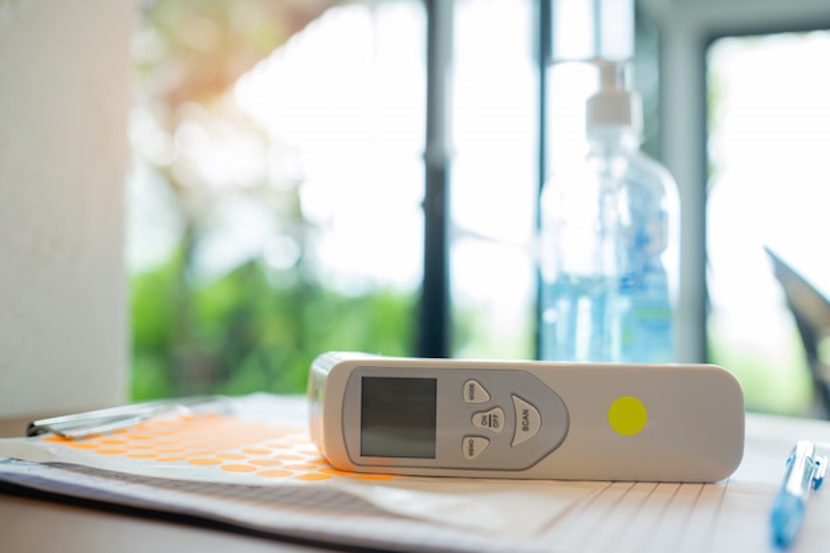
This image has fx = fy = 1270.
The digital infrared thermometer at [528, 419] and the surface at [43, 108] sit about 0.304 meters from each other.
In camera coordinates, the pump nozzle at [613, 100] has a depth of 0.659 meters.
Of the surface at [655, 219] and the surface at [481, 398], the one sitting further away is the surface at [655, 219].
Taking depth into account, the pump nozzle at [613, 100] and the surface at [31, 177] are 0.297 meters apart.
The segment joining the surface at [655, 219] and the surface at [481, 398] has a length of 0.347 meters.
